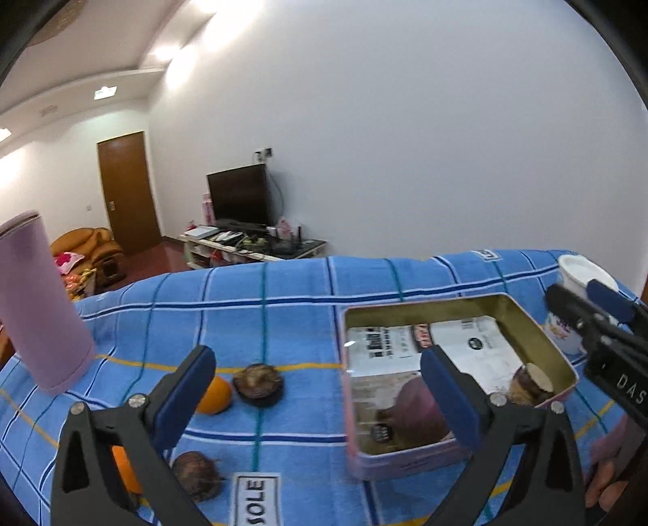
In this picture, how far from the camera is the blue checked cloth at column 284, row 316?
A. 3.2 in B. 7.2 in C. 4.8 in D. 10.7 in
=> D
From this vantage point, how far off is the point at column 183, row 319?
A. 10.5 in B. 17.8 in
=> A
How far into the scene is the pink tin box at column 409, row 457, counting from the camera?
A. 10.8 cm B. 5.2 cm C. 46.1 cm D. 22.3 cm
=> A
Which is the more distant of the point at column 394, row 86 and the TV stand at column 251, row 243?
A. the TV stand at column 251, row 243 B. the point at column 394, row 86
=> A
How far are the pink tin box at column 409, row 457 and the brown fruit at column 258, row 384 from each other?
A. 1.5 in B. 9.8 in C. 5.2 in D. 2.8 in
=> C
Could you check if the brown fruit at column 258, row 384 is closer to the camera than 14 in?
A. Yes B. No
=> A
